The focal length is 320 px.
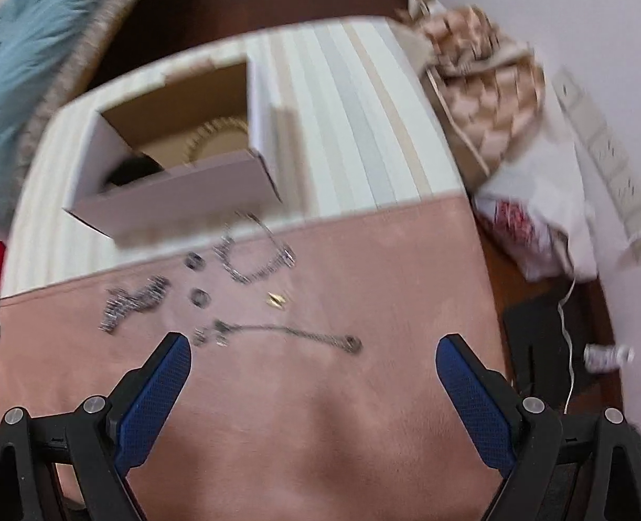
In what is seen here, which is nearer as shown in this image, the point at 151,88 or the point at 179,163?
the point at 151,88

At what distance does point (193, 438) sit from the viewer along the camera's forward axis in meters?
0.210

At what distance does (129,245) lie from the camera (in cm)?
27.0

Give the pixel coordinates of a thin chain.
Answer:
(307, 336)

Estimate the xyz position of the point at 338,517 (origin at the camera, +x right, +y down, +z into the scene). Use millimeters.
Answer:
(14, 188, 181)

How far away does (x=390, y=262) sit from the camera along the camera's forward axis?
24.0 centimetres

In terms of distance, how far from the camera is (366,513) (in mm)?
180

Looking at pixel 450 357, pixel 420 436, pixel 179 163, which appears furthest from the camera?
pixel 179 163

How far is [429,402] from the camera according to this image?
8.05 inches

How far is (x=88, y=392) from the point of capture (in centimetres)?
22.7

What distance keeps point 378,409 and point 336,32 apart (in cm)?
41.7

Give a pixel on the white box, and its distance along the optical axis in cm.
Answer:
(179, 200), 23.5 cm

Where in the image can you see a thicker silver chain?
[135,302]

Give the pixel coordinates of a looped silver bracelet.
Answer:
[255, 257]

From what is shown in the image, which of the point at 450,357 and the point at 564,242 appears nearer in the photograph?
the point at 450,357

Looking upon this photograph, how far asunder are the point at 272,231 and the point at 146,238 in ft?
0.404

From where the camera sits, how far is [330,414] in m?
0.209

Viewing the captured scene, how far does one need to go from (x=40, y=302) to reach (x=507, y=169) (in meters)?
0.802

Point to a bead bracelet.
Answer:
(218, 140)

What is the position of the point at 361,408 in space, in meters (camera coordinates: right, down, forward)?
(0.029, 0.104, 0.208)

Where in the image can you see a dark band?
(132, 171)

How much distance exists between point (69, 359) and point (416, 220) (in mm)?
350

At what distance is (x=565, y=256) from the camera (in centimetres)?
48.1
